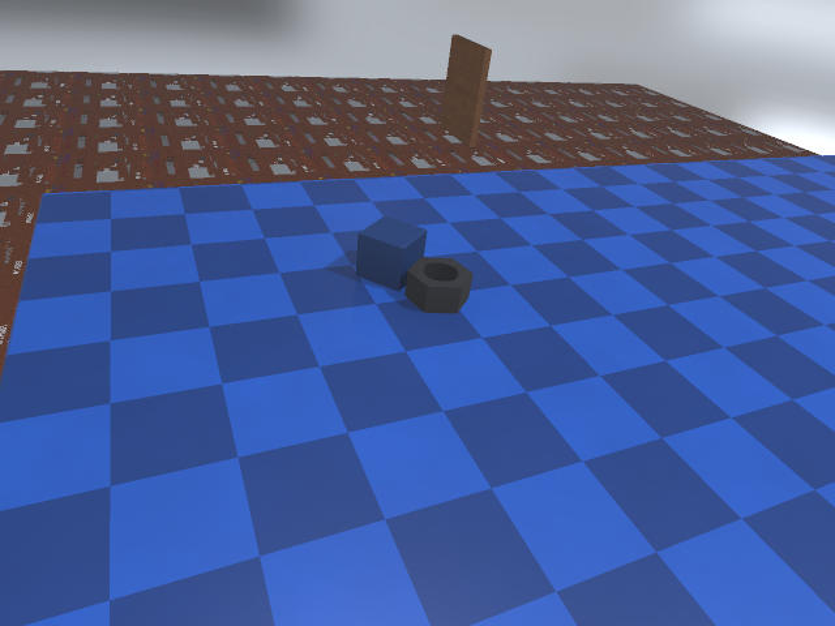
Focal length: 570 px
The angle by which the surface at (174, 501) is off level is 0 deg.
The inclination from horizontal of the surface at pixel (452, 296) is 89 deg.
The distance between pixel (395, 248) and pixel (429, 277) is 3.5 centimeters.
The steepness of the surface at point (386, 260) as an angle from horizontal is 90 deg.
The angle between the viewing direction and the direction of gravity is 56 deg.
